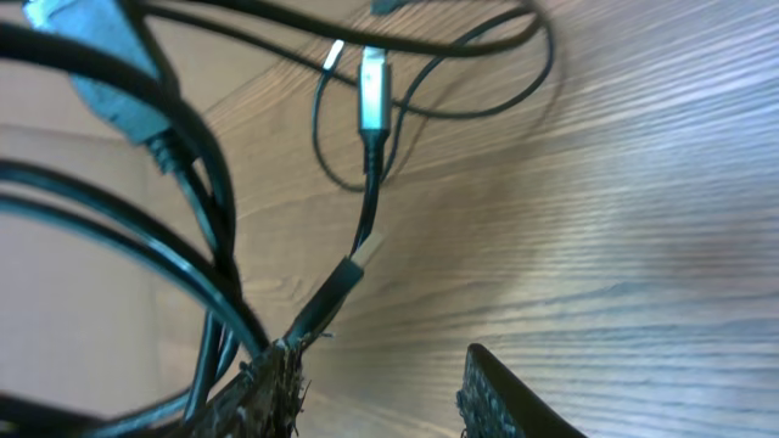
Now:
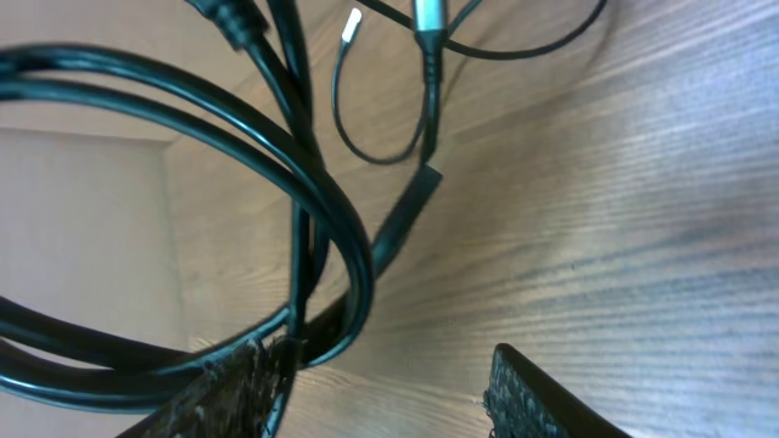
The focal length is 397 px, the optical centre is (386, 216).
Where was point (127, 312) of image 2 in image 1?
[97, 310]
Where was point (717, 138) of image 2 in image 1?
[647, 203]
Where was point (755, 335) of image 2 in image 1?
[668, 386]
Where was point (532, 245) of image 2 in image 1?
[483, 283]
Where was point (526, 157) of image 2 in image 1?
[483, 200]
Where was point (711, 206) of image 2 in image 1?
[639, 264]
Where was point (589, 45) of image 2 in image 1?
[543, 103]
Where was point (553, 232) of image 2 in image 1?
[502, 273]
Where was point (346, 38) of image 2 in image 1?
[328, 65]
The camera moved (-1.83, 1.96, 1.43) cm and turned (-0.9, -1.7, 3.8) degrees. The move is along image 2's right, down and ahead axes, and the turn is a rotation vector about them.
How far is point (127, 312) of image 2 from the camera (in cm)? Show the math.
Match in image 1: (97, 310)
Lens distortion: small
Corrected for the turn = (97, 310) rotated by (0.9, 1.7, -3.8) degrees = (122, 320)
Parallax in y = 320 - 312 = 8 px, too small to triangulate
Estimated depth ≈ 73.5 cm
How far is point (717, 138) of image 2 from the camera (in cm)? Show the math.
Match in image 1: (647, 203)
Lens distortion: small
Corrected for the turn = (647, 203) rotated by (0.9, 1.7, -3.8) degrees = (663, 178)
Parallax in x = 663 - 717 = -54 px
Pixels from centre = 663 - 386 = 277 px
Depth = (focal length × move right - pixels from centre × move ahead) / parallax = (397 × (-1.83) - 277 × 1.43) / (-54) = (-726.51 - 396.11) / (-54) = -1122.62 / (-54) = 20.8 cm
